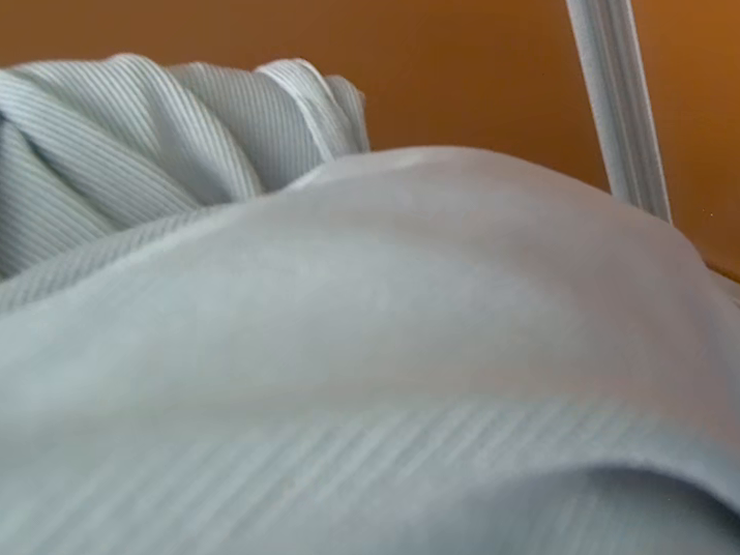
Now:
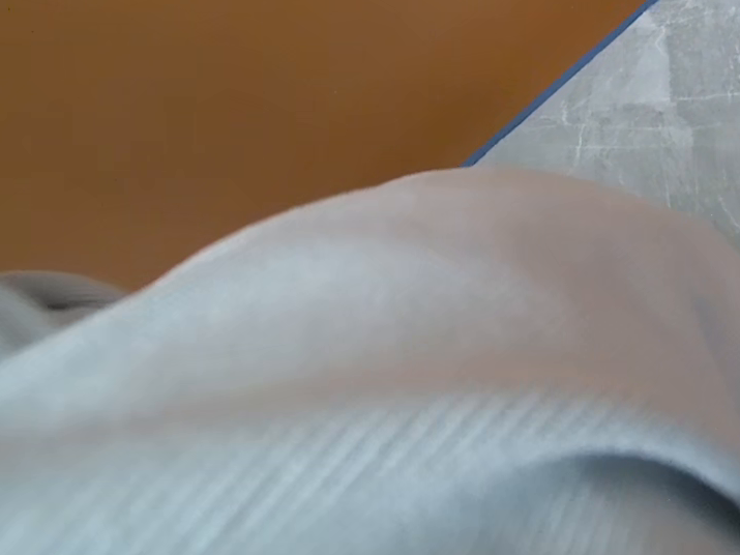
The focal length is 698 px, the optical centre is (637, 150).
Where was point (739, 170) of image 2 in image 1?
hidden
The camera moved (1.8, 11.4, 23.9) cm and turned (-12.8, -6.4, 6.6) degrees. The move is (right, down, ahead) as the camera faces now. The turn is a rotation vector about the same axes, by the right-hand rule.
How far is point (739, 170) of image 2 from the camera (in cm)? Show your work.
Same point in image 1: hidden, so can't triangulate
Depth ≈ 31.4 cm
